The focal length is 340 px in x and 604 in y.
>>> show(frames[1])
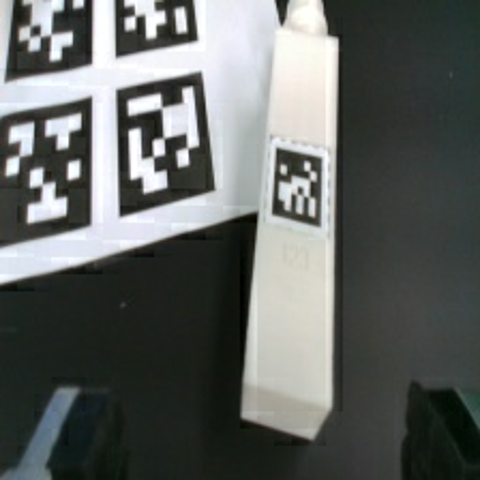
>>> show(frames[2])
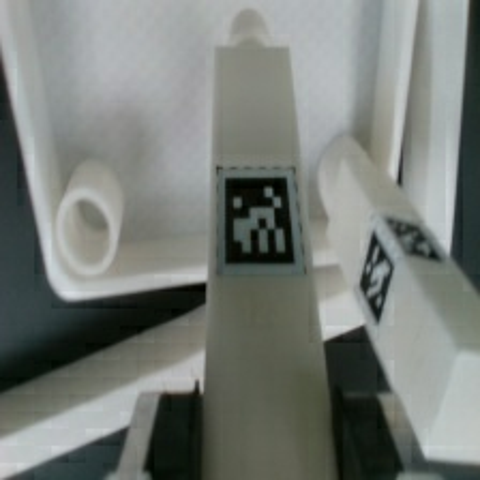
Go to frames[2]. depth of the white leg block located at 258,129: 10.3 centimeters.
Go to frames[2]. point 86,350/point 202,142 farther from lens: Point 86,350.
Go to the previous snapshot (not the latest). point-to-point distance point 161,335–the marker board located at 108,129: 7.5 centimeters.
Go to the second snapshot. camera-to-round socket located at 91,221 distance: 21.6 centimeters.
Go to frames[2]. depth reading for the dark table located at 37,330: 24.0 centimeters.
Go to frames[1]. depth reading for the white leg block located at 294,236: 13.2 centimeters.
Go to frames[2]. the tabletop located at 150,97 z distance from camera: 20.5 centimeters.
